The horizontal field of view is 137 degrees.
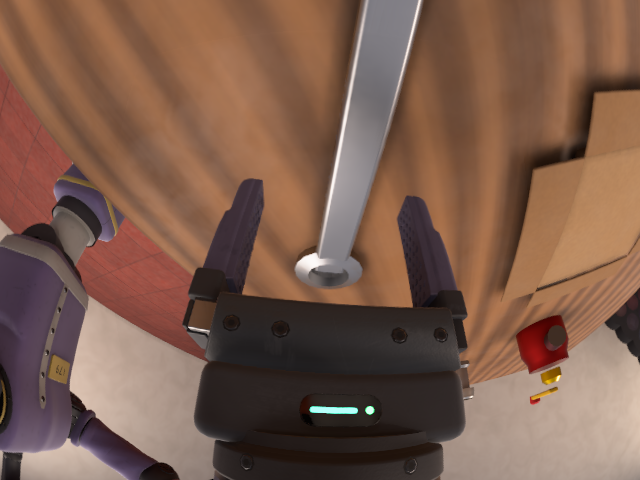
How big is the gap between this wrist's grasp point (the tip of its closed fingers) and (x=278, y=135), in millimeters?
53

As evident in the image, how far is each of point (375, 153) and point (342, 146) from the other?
0.062ft

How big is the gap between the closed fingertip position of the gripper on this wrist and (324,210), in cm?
5.0

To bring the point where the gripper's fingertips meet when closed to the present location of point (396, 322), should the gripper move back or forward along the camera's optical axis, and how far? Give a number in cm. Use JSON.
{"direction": "back", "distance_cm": 6.0}

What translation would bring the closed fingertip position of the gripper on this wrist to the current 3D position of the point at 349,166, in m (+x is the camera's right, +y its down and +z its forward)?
(0.010, -0.022, 0.020)

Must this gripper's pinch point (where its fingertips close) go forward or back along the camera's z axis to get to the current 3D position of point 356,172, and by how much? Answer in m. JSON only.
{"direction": "forward", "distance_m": 0.023}

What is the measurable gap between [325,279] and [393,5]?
22.1 cm

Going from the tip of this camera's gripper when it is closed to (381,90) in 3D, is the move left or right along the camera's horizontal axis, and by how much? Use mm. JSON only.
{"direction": "right", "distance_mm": 23}

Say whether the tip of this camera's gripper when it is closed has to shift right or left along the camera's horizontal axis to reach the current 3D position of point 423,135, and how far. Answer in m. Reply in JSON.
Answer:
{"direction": "right", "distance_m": 0.053}

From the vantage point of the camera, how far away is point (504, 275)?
247 mm

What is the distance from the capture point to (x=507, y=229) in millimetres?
193

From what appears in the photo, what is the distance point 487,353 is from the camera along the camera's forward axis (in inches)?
19.65

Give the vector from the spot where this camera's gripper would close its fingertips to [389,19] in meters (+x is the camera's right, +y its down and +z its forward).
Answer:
(0.023, -0.075, -0.044)

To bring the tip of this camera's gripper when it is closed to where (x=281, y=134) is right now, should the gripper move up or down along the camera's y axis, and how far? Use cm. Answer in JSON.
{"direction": "up", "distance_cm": 4.1}

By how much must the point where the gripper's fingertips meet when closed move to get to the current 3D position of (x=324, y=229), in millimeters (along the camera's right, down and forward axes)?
(-4, 12, 61)

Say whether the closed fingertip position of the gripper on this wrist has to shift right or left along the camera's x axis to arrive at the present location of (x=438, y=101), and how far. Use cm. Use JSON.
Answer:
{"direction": "right", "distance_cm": 5.8}

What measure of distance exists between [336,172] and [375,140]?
0.099ft

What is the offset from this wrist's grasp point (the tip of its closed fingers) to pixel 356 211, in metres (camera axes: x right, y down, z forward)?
(0.017, 0.001, 0.046)

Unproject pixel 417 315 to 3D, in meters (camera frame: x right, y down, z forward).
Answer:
(0.028, 0.022, 0.071)

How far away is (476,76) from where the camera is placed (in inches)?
4.19
